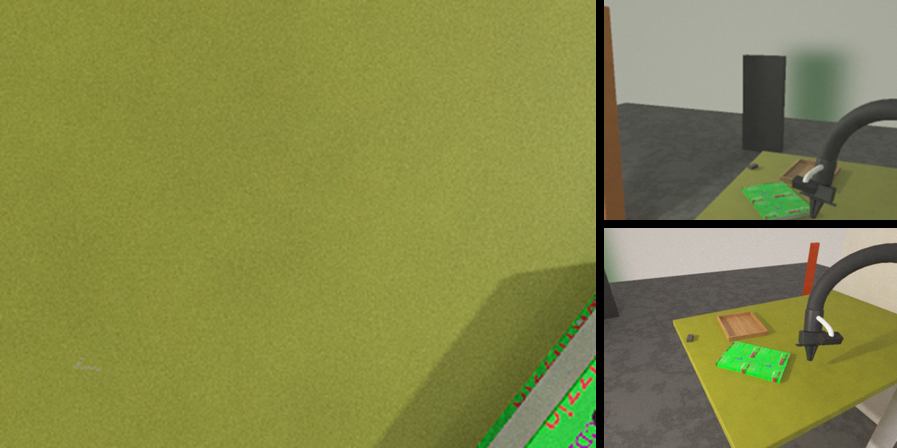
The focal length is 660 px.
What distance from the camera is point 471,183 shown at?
0.176m

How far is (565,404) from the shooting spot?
0.563 feet

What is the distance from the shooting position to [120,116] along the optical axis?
15.2 cm

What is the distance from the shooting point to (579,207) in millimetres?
184

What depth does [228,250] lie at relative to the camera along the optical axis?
162 millimetres

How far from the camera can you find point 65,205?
151 millimetres

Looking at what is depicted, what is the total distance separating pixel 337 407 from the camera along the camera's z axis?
17.3cm

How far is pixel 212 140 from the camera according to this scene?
0.158m
